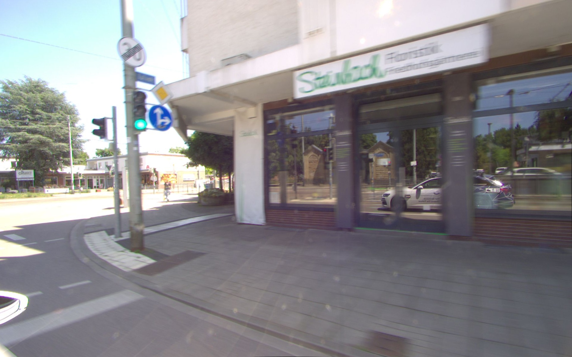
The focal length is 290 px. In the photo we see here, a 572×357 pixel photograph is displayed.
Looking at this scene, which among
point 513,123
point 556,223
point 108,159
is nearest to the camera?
point 556,223

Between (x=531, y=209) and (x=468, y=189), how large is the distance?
1.15 m

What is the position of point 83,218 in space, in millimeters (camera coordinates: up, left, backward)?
(-1449, 8857, -12787)

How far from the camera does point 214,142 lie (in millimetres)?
15306

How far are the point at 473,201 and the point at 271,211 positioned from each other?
185 inches

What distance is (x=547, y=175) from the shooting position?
535 cm

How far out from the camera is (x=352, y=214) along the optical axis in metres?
6.67

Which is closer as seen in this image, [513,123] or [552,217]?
[552,217]

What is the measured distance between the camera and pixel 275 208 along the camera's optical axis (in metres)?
7.99

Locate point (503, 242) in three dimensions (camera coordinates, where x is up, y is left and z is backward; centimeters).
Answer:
(-102, -394, -531)

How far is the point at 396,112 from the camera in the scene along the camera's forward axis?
27.9 ft

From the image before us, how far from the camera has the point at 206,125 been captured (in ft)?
32.9

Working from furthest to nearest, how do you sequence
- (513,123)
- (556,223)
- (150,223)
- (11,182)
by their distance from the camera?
(11,182), (150,223), (513,123), (556,223)

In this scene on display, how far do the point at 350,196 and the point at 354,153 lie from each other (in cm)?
97

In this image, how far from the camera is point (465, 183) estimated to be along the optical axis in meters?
5.51

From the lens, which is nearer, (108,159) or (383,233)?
(383,233)

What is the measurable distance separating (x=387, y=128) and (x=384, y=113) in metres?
2.44

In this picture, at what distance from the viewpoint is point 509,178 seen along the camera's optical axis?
5384mm

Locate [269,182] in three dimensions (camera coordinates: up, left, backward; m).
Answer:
(0.05, 0.46, -8.14)

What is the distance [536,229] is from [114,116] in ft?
32.3

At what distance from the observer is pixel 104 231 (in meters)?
9.06

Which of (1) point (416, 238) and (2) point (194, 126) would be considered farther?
(2) point (194, 126)

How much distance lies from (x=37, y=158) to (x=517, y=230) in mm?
61326
